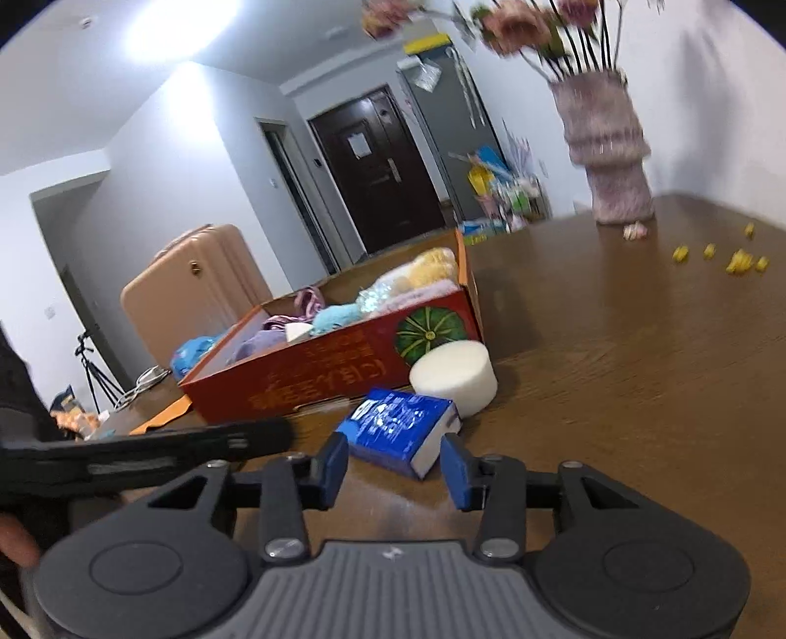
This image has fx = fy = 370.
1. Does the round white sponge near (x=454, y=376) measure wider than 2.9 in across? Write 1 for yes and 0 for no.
0
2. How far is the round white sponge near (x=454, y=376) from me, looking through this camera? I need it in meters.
I'd say 0.25 m.
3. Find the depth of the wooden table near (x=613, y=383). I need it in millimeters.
It's about 216 mm away.
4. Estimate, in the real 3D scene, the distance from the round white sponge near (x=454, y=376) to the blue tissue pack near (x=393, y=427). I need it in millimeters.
About 54 mm.
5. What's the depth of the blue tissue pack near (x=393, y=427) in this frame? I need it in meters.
Looks like 0.23 m.
